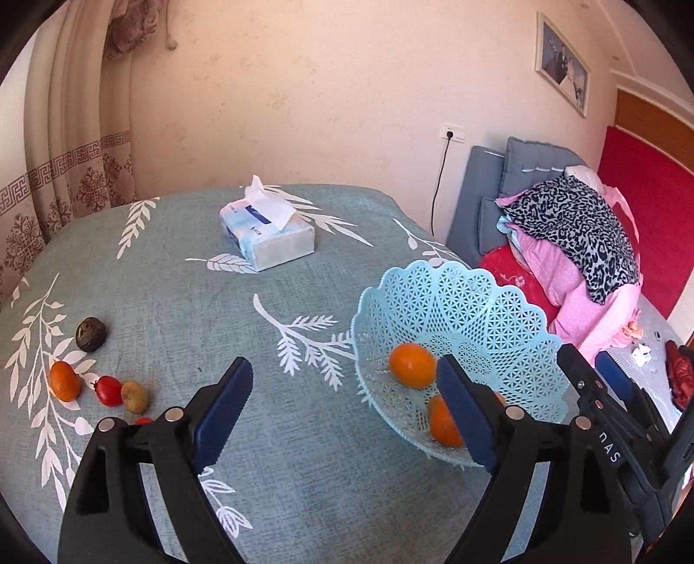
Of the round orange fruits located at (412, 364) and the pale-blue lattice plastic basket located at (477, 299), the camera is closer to the round orange fruits.
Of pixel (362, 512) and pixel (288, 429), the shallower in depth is pixel (362, 512).
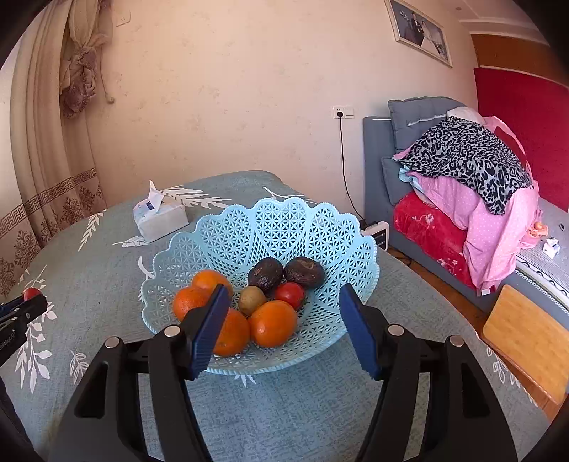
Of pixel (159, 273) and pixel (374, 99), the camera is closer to pixel (159, 273).
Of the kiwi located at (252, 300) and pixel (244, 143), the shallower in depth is the kiwi located at (252, 300).
